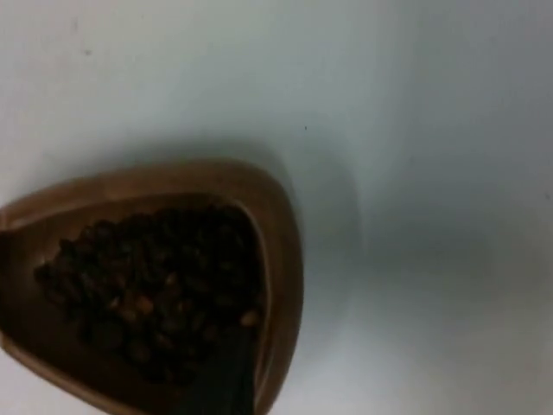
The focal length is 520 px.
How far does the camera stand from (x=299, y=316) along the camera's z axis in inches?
5.79

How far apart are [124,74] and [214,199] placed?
0.160 feet

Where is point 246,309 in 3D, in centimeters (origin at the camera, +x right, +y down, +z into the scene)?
(-0.9, 2.5, 15.5)

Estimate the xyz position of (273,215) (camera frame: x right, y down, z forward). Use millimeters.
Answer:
(-1, -2, 142)

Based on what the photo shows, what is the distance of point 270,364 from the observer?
143mm

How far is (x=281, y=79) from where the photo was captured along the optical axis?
0.16m

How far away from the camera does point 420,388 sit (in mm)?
159

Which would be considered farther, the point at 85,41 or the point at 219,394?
the point at 85,41

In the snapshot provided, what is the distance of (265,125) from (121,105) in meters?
0.04

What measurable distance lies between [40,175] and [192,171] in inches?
2.32

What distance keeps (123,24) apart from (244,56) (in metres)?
0.04

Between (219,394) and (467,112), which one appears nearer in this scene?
(219,394)

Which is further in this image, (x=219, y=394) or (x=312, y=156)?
(x=312, y=156)

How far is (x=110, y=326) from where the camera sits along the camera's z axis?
159mm

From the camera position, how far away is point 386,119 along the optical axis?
154 millimetres

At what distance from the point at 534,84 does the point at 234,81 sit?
8.5 centimetres

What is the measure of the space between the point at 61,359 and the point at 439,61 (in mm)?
138

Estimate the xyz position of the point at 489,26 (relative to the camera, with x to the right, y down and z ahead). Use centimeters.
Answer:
(6.0, -5.5, 14.9)

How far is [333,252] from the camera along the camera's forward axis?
0.16 metres

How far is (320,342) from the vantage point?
0.16m

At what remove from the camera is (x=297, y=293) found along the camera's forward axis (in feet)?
0.48
